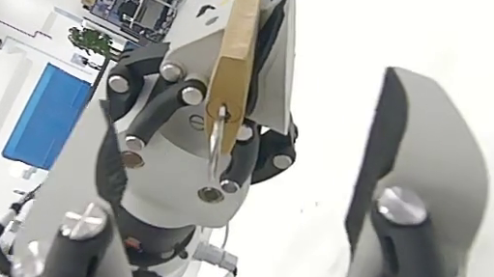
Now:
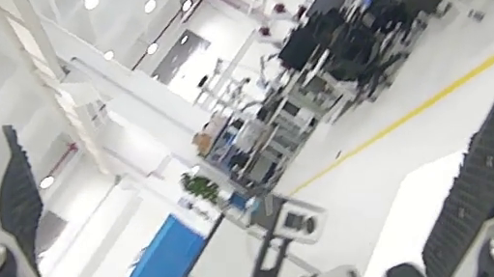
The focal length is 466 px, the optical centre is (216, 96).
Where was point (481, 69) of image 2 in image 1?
out of view
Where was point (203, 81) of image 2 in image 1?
out of view
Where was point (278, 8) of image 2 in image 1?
out of view
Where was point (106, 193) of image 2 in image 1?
out of view
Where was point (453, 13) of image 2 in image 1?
out of view
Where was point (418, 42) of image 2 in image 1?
out of view
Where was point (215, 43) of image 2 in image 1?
out of view
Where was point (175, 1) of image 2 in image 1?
out of view
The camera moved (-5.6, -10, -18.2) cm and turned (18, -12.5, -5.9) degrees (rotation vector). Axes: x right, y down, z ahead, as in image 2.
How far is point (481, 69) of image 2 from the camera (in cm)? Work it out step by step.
Same point in image 1: out of view, so can't triangulate
Depth ≈ 264.3 cm
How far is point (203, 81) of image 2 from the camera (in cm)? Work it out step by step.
Same point in image 1: out of view, so can't triangulate
Depth ≈ 572.0 cm
